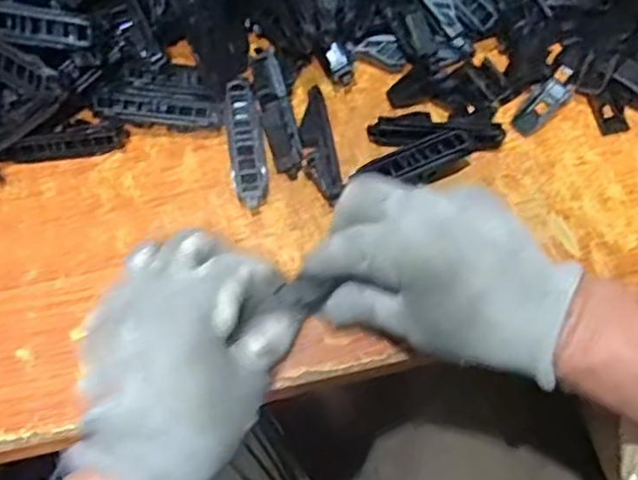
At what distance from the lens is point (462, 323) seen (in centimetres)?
31.0

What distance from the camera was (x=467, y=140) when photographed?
408 mm

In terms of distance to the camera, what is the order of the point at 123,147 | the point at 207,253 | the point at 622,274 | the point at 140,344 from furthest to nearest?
the point at 123,147 → the point at 622,274 → the point at 207,253 → the point at 140,344

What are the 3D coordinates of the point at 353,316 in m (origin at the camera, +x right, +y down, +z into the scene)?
(0.018, 0.040, 0.356)

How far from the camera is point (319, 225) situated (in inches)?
15.97

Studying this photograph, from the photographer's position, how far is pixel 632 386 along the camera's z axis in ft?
0.952

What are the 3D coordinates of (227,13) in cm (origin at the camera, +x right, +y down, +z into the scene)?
(-5.6, -13.7, 42.8)

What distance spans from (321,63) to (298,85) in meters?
0.020

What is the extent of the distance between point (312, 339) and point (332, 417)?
559mm

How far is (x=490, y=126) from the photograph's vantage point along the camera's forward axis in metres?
0.418

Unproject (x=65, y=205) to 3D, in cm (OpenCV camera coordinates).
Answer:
(-15.1, -2.0, 41.5)

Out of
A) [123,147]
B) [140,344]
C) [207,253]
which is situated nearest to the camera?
[140,344]

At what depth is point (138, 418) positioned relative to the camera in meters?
0.291

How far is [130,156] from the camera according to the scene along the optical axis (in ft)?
1.401

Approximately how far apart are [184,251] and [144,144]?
12.1 centimetres

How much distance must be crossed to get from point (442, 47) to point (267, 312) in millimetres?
209

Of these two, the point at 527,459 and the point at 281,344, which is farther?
the point at 527,459

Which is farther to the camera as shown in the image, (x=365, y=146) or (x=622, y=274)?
(x=365, y=146)

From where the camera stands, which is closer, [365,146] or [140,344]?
[140,344]

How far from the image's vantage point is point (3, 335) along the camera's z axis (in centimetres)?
38.0

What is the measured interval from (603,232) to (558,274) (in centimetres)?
10.4

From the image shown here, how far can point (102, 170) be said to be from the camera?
423mm

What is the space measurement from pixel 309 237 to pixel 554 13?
21.7 centimetres
